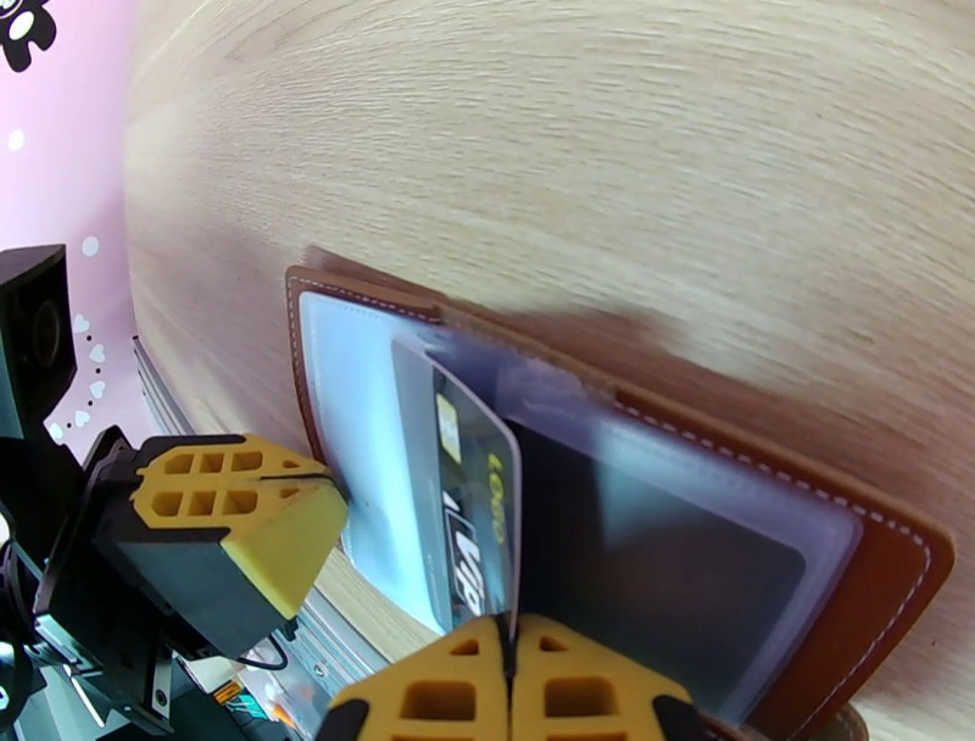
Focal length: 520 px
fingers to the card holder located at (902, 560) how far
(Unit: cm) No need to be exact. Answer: 7
